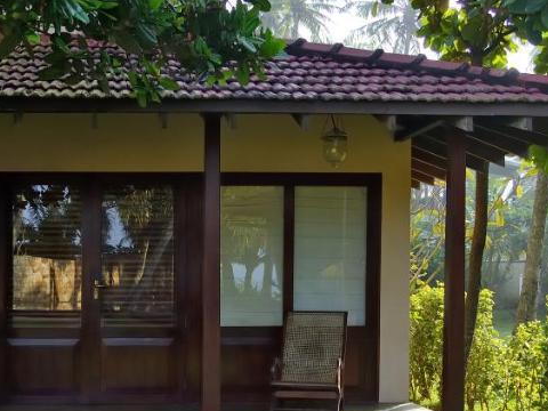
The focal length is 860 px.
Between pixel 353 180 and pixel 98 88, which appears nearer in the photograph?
pixel 98 88

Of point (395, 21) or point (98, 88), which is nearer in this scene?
point (98, 88)

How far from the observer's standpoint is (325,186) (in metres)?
8.83

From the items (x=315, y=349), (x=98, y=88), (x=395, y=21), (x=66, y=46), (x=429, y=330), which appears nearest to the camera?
(x=66, y=46)

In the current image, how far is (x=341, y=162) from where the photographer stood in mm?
8671

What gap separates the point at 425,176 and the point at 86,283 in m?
4.94

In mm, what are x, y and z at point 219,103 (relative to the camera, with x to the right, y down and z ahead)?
(-424, -776, 6800)

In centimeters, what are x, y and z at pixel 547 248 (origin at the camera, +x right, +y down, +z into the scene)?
(966, 157, 3066)

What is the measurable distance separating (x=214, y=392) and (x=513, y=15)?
15.1 feet

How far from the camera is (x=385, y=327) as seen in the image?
8630 mm

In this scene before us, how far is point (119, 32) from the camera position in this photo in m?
5.44

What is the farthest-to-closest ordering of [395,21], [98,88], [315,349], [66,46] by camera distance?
[395,21], [315,349], [98,88], [66,46]

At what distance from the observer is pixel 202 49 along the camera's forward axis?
18.3ft

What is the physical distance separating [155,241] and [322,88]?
8.36 ft

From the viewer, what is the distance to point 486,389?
9.95 meters

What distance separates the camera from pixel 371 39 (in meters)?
46.6

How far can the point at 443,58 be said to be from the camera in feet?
37.8

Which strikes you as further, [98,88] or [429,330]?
[429,330]

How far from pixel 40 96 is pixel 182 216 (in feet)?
7.83

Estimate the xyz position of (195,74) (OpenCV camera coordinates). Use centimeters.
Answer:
(-58, -95, 654)

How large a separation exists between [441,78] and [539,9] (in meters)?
1.28

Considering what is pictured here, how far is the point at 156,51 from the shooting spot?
6.53m

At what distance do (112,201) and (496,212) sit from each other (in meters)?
8.13
